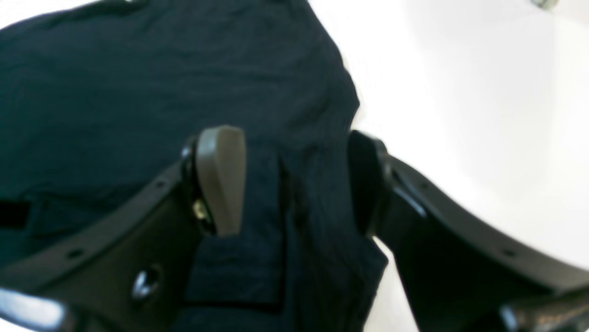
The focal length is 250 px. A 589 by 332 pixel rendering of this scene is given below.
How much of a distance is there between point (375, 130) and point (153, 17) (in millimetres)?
295

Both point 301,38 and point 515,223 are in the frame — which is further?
point 301,38

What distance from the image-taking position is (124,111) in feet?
0.769

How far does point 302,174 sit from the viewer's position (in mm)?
193

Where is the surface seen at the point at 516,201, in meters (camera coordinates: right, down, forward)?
(0.159, 0.025, 0.180)

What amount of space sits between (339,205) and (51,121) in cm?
27.3

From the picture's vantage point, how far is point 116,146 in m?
0.217

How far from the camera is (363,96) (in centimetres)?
23.1

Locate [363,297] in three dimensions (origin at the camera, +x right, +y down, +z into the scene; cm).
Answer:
(4.2, 8.0, 15.5)

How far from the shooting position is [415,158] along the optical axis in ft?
0.653

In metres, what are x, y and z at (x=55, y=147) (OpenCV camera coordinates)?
(-0.210, -0.017, 0.218)

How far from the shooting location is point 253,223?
17.9 cm

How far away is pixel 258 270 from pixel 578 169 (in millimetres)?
251

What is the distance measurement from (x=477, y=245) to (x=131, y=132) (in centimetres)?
25.5

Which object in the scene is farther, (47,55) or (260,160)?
(47,55)

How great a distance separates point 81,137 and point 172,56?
0.117m

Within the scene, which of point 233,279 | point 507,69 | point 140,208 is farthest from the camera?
point 507,69

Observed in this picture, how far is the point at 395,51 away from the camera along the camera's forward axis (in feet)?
0.842

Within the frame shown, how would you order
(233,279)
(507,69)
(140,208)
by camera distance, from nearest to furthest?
(140,208)
(233,279)
(507,69)

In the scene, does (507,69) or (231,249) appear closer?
(231,249)

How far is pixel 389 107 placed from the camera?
22.5cm

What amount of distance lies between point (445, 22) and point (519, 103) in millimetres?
121

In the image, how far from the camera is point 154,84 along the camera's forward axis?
0.250m
